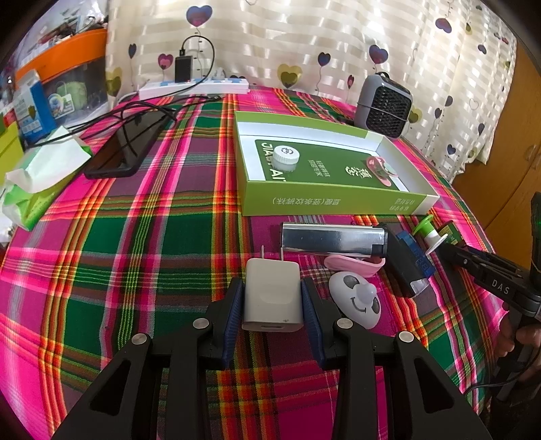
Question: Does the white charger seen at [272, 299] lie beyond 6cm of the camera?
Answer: yes

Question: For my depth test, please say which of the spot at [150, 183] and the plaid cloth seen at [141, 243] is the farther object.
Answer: It's the spot at [150, 183].

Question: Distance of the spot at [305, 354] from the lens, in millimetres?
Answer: The spot at [305, 354] sits about 107mm away.

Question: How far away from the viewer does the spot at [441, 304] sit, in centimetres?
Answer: It's 14.0cm away.

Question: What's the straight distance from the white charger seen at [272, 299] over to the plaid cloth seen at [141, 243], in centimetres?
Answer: Looks like 10.3cm.

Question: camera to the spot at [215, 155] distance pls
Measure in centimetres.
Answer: 21.3cm, roughly.

